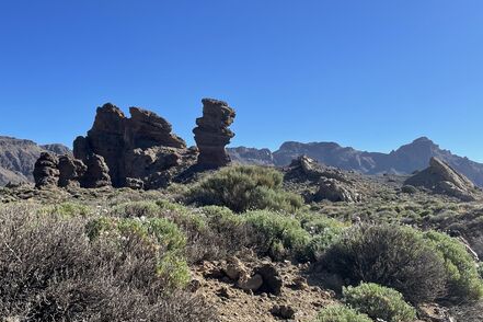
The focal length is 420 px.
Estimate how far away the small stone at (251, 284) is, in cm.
587.9
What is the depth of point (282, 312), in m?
5.258
